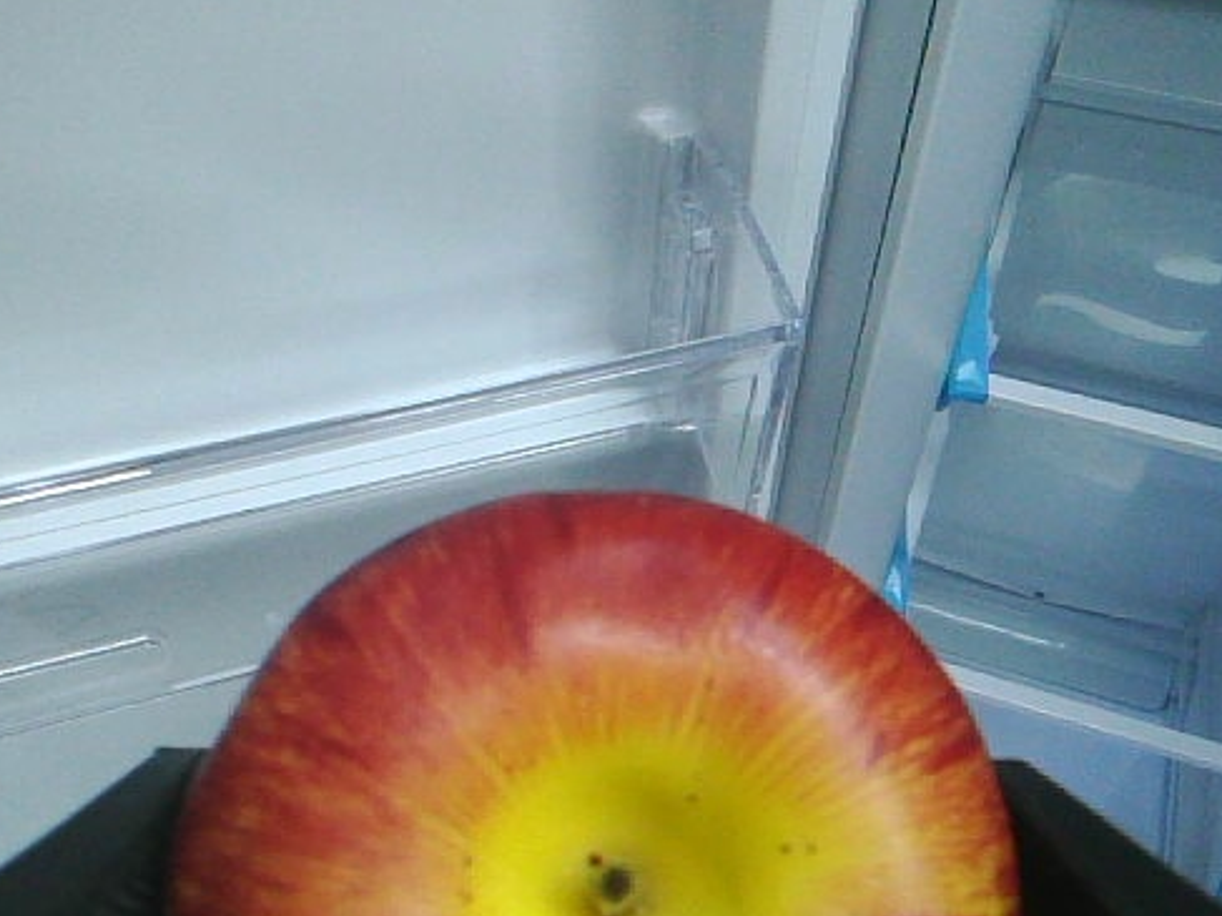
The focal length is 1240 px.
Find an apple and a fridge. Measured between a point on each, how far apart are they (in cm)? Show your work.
Apple: at (593, 852), depth ≈ 9.1 cm
Fridge: at (944, 254), depth ≈ 47.2 cm
Offset across the image ≈ 18.2 cm
Depth offset = 47.2 − 9.1 = 38.1 cm
Total distance = √(offset across the image² + depth offset²) = √(18.2² + 38.1²) = 42.2 cm
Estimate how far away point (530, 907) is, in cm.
8.8
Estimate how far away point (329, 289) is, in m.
0.355
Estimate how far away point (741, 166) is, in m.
0.335
